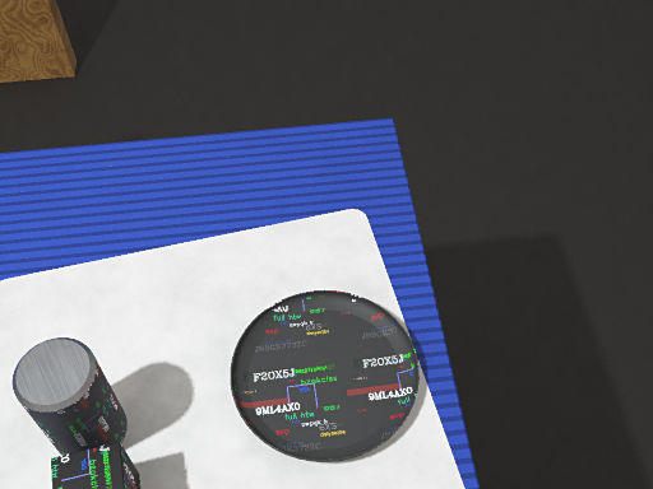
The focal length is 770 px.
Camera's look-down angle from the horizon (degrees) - 54 degrees
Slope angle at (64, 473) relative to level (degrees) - 0 degrees
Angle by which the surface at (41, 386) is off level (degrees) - 0 degrees
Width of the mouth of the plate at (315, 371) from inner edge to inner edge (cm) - 18 centimeters
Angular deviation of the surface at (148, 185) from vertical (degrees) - 90 degrees
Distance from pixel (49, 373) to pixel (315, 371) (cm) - 25 centimeters
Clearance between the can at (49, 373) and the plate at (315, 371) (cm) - 10 centimeters
